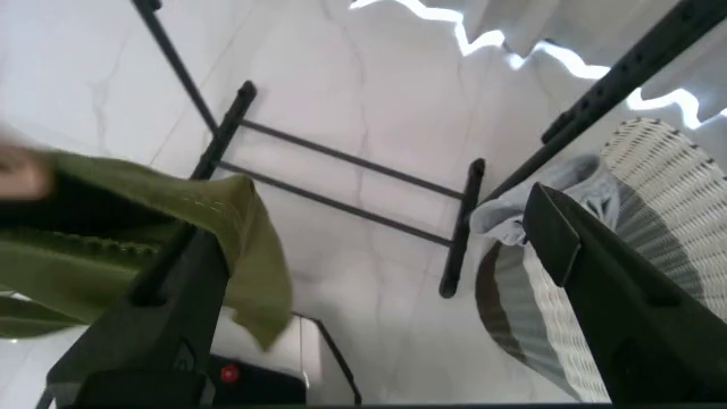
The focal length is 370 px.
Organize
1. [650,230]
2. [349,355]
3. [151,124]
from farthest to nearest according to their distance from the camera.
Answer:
[151,124], [349,355], [650,230]

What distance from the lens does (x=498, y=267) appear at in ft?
2.619

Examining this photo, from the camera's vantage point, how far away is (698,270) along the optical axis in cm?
66.1

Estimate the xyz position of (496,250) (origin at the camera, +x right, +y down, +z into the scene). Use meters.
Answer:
(0.314, 0.108, 0.850)

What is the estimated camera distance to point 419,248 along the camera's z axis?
0.979 m

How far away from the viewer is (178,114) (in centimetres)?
106.4

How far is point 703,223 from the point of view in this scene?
636 millimetres

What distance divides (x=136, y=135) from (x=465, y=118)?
95.5 centimetres

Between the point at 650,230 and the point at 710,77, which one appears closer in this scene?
the point at 650,230

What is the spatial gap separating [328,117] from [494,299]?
66.9 cm

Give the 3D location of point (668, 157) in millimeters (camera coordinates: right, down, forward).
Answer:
(550, -83, 652)

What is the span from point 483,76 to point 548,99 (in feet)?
0.716

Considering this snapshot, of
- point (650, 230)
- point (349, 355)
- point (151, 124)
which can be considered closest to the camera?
point (650, 230)

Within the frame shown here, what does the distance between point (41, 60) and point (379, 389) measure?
4.384ft

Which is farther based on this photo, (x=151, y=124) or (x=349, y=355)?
(x=151, y=124)

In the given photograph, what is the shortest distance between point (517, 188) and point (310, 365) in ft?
1.499

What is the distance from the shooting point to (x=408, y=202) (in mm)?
1020

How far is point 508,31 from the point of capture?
1178 mm

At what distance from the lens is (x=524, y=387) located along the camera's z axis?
0.885m

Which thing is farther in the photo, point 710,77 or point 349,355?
point 710,77

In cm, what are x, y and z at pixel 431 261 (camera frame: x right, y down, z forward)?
(18.5, 15.2, 97.0)

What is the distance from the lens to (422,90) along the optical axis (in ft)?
3.782

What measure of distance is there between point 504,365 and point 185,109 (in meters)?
1.104
